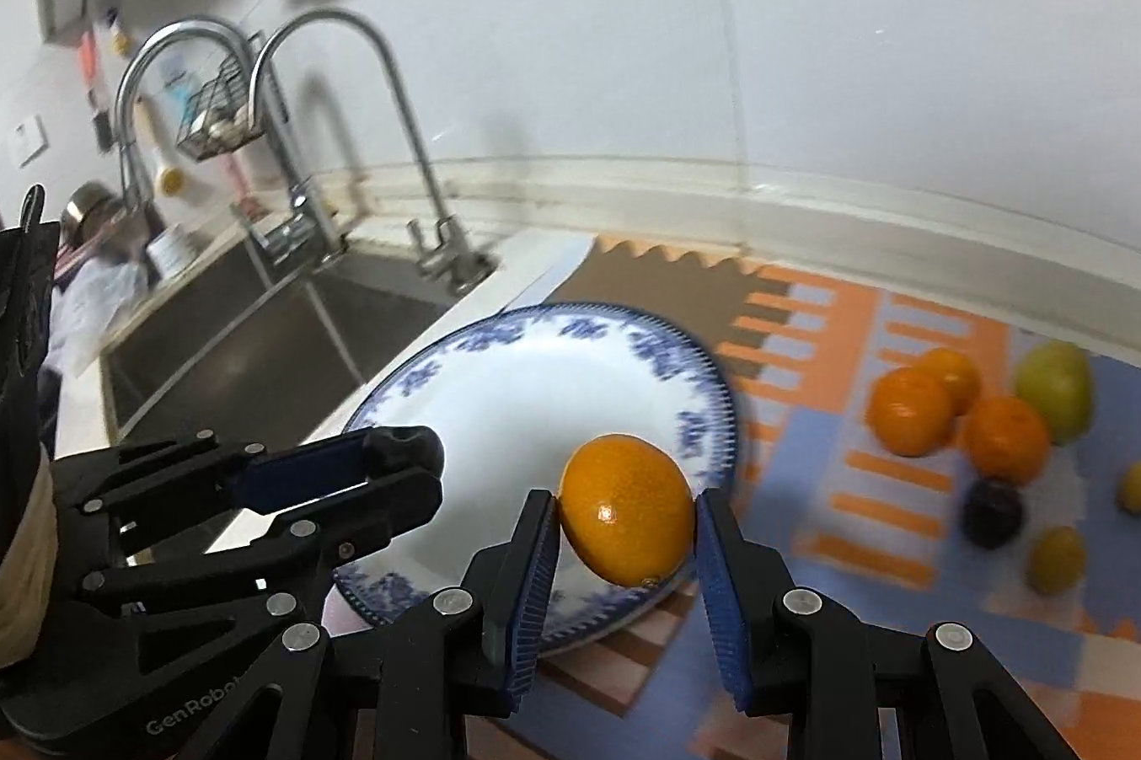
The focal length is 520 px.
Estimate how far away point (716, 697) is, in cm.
15.3
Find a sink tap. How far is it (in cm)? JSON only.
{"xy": [451, 257], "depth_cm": 40.5}
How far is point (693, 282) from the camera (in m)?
0.336
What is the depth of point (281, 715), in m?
0.045
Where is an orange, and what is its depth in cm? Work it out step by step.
Pixel: (624, 497)
Edge pixels: (611, 435), (640, 585)
Apparent size = √((640 - 611)² + (585 - 435)²) = 153 px
Actual size ≈ 3.8 cm
Depth = focal length · actual size / apparent size = 520 · 3.8 / 153 = 12.9 cm
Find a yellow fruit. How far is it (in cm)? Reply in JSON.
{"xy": [961, 379], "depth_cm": 21.0}
